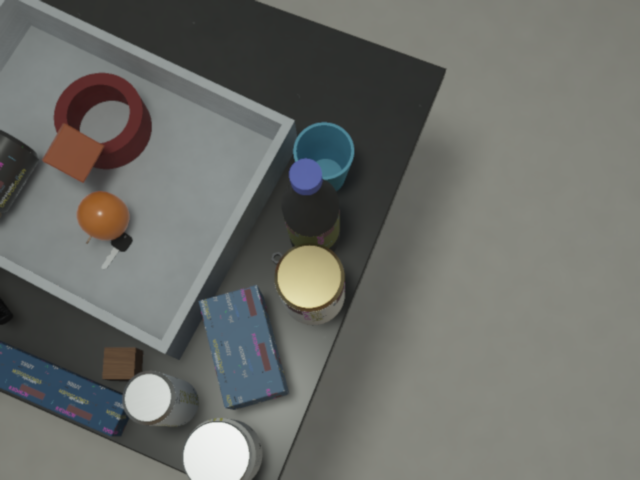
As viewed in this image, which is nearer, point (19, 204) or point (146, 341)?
point (146, 341)

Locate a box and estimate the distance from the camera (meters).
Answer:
(243, 348), 0.830 meters

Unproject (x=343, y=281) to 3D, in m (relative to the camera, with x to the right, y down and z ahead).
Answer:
(0.025, 0.044, 0.812)

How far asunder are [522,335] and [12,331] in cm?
97.0

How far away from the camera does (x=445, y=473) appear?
145.6cm

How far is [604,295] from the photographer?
152.8cm

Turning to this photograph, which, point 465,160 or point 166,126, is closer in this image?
point 166,126

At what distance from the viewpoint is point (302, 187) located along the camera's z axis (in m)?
0.708

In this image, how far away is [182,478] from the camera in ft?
4.819

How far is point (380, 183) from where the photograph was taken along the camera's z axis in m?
0.948

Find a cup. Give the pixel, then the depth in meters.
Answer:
[326, 151], 0.935 meters

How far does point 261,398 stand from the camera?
830mm

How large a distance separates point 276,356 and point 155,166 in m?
0.294

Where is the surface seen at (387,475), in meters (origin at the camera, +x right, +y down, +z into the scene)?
(0.127, 0.444, 1.458)

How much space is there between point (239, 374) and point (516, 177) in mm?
952

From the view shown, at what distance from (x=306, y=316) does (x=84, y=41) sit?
451 mm

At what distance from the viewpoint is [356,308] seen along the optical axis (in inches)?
60.52

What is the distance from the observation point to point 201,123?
0.972 m

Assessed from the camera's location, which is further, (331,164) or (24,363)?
(331,164)
